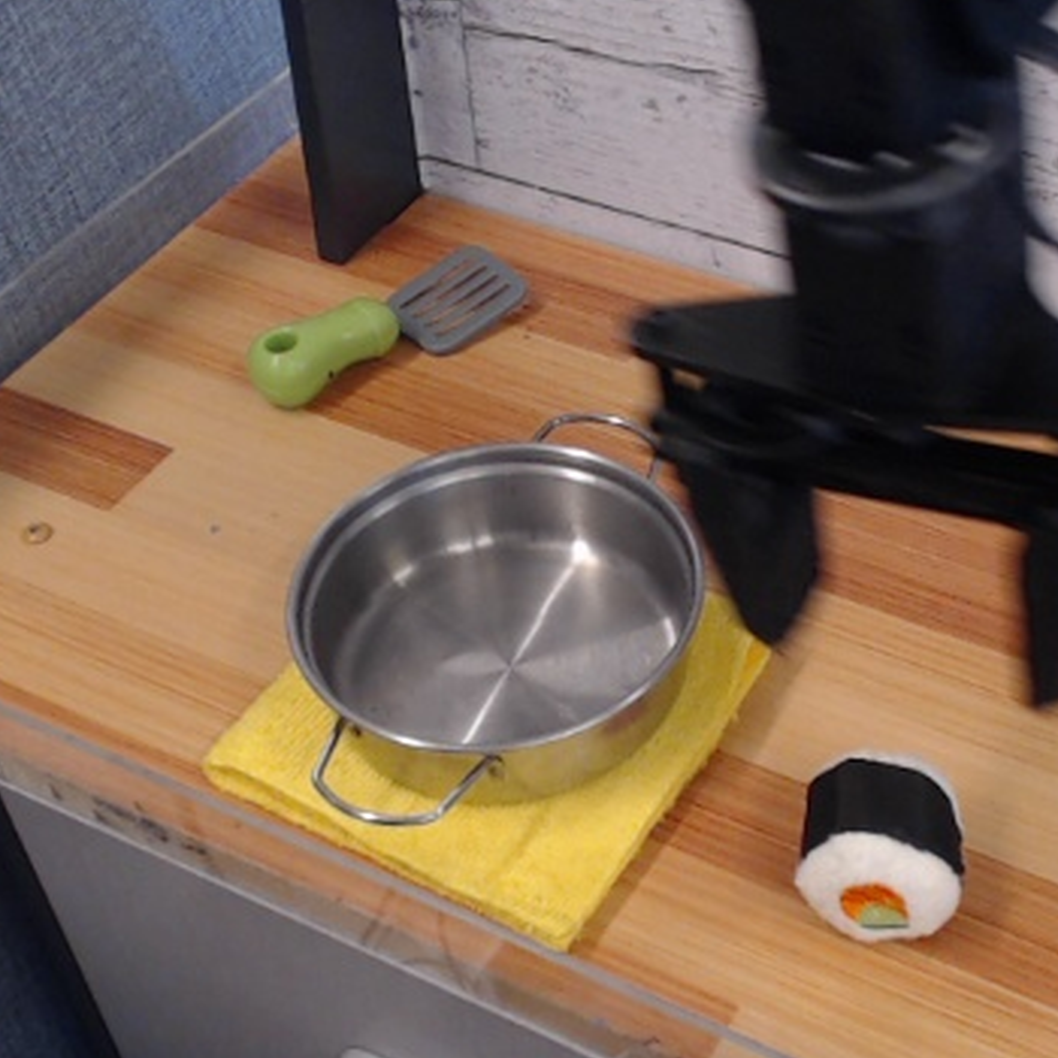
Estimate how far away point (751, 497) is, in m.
0.34
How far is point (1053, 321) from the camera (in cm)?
31.6
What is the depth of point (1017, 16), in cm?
26.3
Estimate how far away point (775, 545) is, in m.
0.35
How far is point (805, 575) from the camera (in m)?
0.37
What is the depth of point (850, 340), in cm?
30.1
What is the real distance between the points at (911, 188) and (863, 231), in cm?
1.6
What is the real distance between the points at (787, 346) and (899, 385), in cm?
2.8
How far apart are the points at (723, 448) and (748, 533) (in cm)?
1.8
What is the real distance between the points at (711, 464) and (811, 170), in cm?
6.8
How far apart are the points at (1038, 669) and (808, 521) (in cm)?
5.9
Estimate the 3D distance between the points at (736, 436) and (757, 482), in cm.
0.9
